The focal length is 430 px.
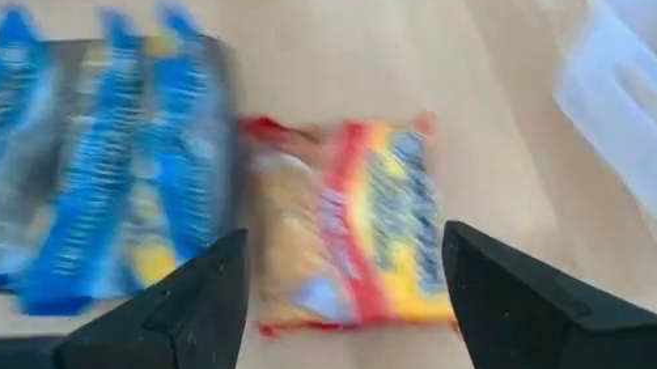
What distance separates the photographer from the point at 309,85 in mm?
302

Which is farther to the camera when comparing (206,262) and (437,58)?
(437,58)

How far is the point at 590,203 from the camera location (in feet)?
0.874

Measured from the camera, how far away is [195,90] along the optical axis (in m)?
0.189

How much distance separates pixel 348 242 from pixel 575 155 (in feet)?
0.521

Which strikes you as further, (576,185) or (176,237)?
(576,185)

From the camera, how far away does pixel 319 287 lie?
8.86 inches

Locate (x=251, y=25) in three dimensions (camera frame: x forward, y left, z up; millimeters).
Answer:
(322, 59, 123)

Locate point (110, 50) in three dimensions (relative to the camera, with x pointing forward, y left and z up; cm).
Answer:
(19.7, 10.5, 6.5)

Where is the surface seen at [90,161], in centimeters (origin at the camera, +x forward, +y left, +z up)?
(17.8, 10.4, 1.0)

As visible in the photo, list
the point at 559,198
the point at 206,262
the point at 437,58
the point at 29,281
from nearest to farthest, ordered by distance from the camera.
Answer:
the point at 206,262
the point at 29,281
the point at 559,198
the point at 437,58

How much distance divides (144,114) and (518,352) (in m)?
0.170

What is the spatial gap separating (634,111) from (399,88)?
150mm

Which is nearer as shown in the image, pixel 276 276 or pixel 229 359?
pixel 229 359

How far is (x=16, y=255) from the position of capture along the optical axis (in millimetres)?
174

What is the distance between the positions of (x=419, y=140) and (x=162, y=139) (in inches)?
5.76

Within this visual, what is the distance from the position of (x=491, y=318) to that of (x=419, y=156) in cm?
17.4

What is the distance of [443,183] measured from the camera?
10.77 inches

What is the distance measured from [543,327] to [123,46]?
204 millimetres

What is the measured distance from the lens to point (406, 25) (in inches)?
12.47

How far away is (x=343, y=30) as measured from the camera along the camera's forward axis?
0.317m

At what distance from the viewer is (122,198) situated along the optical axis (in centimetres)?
17.8

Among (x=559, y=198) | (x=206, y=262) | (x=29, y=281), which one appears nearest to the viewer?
(x=206, y=262)
